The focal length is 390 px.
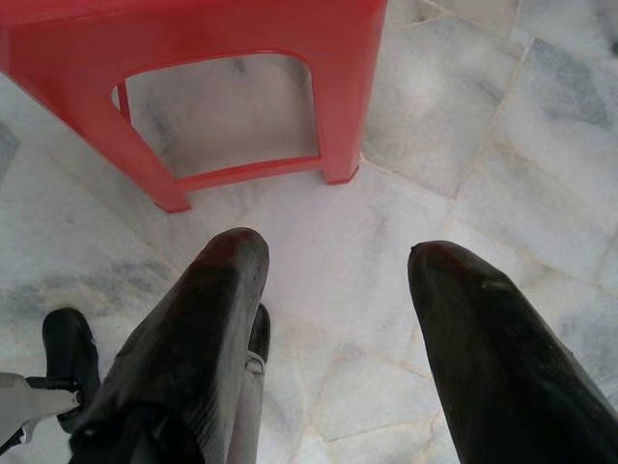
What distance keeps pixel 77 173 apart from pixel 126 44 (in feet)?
1.661

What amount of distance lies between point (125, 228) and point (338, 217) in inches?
14.08

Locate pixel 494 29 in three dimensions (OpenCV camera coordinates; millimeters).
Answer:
(339, -359, 692)

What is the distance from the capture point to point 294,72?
2.197 ft

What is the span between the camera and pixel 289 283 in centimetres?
64.3

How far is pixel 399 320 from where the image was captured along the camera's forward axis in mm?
642

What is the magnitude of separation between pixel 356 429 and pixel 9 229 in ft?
2.176

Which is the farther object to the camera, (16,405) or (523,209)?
(523,209)

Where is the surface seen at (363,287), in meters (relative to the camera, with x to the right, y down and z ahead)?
(0.093, 0.099, 0.645)

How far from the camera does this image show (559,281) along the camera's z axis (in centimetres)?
66.0

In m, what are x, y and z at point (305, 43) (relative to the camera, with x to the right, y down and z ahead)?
(-0.001, -0.122, 0.254)

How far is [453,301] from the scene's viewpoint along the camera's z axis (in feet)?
0.245

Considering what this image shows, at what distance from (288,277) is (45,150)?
1.522 ft

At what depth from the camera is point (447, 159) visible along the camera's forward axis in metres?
0.668

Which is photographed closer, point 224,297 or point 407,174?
point 224,297

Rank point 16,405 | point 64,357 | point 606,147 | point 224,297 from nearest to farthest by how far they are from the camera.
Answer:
point 224,297 → point 16,405 → point 64,357 → point 606,147

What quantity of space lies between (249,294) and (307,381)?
23.60 inches

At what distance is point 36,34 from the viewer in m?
0.215

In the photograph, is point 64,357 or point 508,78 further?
point 508,78

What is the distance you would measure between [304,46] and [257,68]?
44.8 cm

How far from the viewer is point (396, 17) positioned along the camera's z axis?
68.8 centimetres

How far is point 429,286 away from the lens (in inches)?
3.41

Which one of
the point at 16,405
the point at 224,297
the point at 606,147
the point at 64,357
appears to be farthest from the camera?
the point at 606,147
